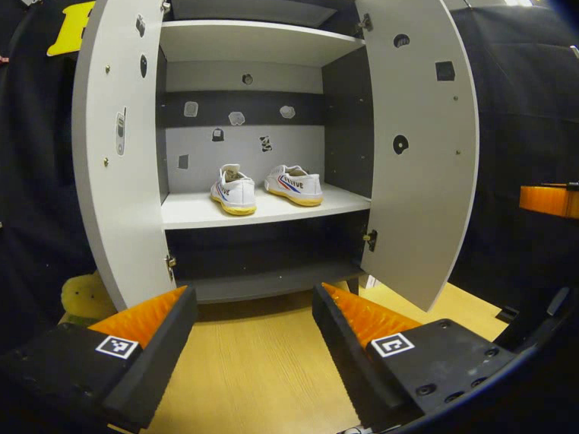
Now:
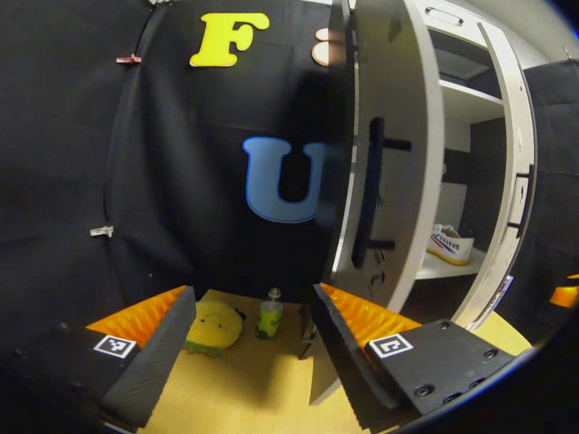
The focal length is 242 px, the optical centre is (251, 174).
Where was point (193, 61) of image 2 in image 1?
[49, 52]
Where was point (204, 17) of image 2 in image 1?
[65, 10]
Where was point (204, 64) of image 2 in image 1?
[58, 53]
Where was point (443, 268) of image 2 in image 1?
[294, 210]
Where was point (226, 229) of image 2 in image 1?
hidden
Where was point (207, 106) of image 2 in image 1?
[57, 91]
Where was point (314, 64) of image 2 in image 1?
hidden
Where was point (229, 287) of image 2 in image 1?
hidden
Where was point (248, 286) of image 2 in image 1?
hidden
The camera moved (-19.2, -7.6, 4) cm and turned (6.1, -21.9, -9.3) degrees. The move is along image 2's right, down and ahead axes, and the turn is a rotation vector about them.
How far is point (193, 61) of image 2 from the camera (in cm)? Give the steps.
Same point in image 1: (49, 52)
Lens distortion: too large to triangulate
Estimated depth ≈ 79.9 cm
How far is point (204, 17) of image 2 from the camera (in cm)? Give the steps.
Same point in image 1: (65, 10)
Lens distortion: too large to triangulate
Estimated depth ≈ 79.8 cm
